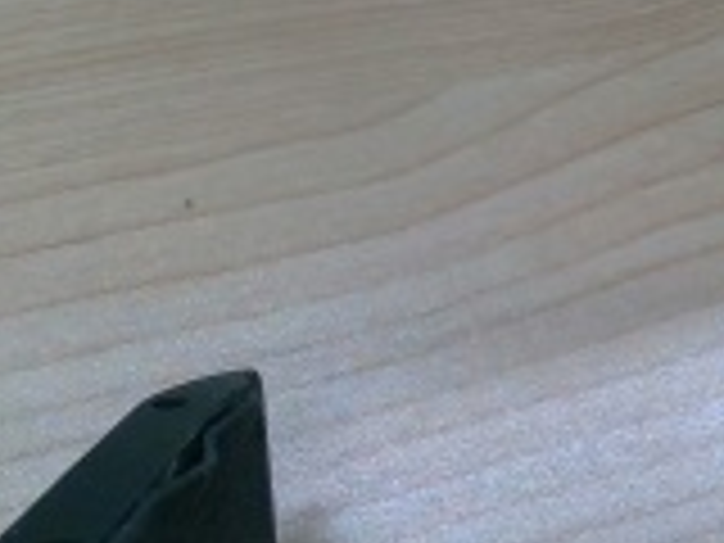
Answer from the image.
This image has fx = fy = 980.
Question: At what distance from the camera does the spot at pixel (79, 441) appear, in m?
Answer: 0.115 m, roughly.

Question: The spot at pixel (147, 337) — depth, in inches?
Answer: The camera is 4.8 in from the spot at pixel (147, 337).

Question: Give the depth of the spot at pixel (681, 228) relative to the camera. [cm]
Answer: 12.2 cm, roughly.

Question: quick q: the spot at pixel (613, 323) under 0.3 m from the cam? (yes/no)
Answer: yes

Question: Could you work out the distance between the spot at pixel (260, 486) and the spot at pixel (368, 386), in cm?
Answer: It comes to 3.1 cm.

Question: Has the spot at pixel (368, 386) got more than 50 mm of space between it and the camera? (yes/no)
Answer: yes

